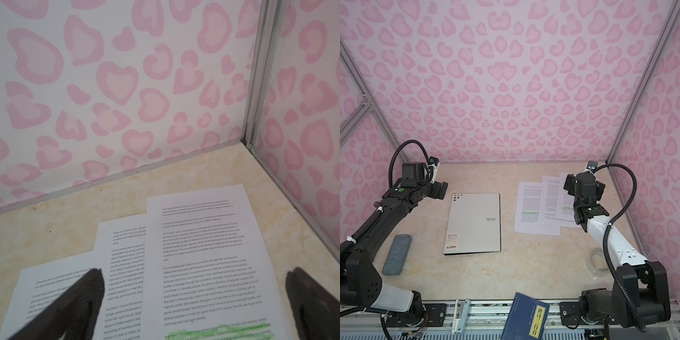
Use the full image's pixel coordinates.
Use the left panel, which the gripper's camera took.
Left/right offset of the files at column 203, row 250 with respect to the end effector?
right 0.8 inches
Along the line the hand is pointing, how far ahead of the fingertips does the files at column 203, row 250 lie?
about 6.9 inches
